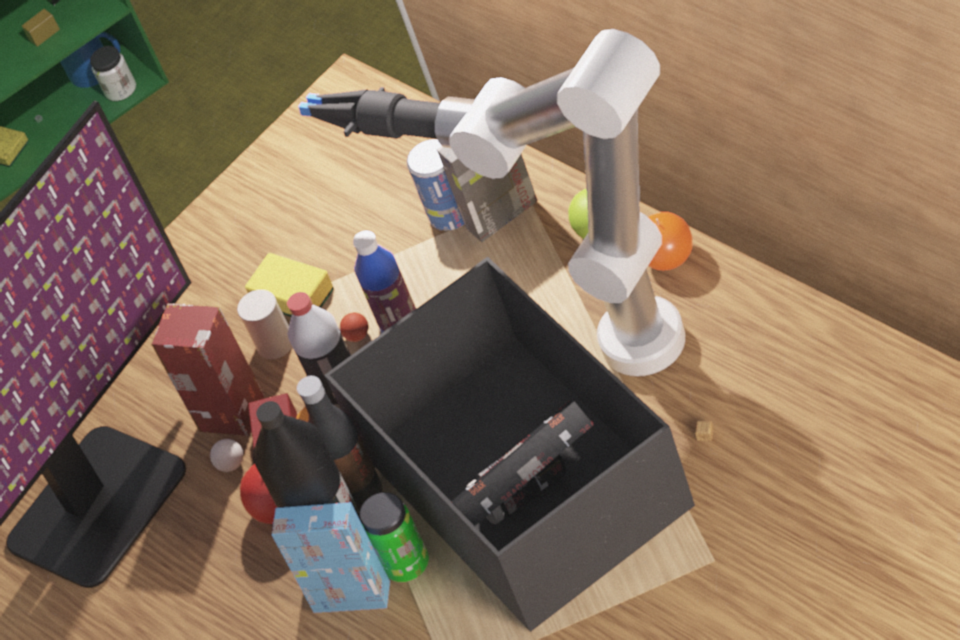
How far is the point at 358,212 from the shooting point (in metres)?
3.766

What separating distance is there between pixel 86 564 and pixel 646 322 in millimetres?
790

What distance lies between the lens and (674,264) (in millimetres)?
3534

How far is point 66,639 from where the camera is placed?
343.0 centimetres

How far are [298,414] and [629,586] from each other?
0.519m

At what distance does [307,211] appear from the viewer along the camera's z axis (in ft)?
12.439

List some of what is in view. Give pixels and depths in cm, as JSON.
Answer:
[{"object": "monitor", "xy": [71, 349], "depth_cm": 339.8}, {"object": "box", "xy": [522, 462], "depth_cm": 328.8}]

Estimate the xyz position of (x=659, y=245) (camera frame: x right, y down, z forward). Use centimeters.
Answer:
(22.5, -9.3, 336.7)

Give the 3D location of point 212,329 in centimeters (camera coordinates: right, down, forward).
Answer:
(-34.2, 1.2, 343.8)

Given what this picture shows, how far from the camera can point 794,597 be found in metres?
3.207

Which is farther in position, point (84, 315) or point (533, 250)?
point (533, 250)

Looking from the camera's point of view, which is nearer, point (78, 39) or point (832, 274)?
point (832, 274)

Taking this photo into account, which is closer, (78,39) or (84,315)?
(84,315)

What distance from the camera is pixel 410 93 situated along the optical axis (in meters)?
3.887

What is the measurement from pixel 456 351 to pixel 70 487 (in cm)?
53.3

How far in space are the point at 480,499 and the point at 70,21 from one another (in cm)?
219.1

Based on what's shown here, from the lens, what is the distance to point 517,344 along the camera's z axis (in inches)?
139.52

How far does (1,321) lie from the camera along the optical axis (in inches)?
128.71
